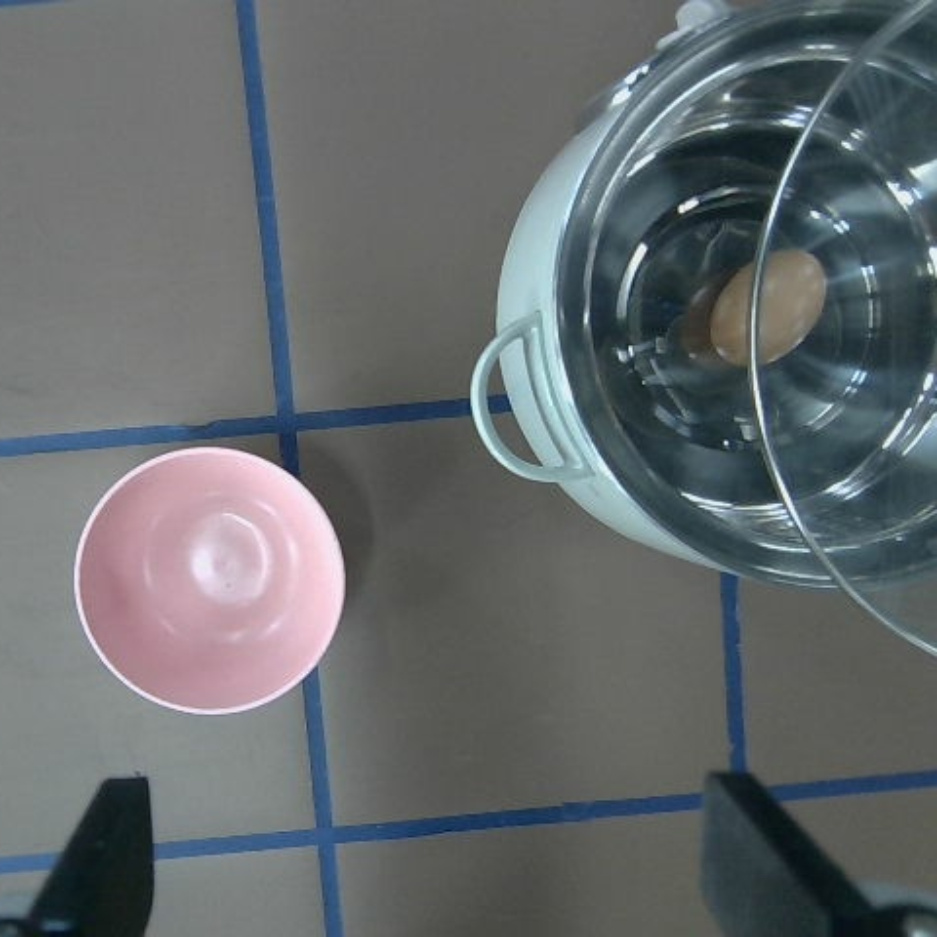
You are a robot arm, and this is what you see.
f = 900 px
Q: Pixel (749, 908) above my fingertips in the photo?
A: no
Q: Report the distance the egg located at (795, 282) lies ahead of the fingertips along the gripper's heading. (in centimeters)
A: ~26.9 centimeters
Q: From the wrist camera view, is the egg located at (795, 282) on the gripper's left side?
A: no
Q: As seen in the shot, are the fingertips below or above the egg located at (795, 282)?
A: below
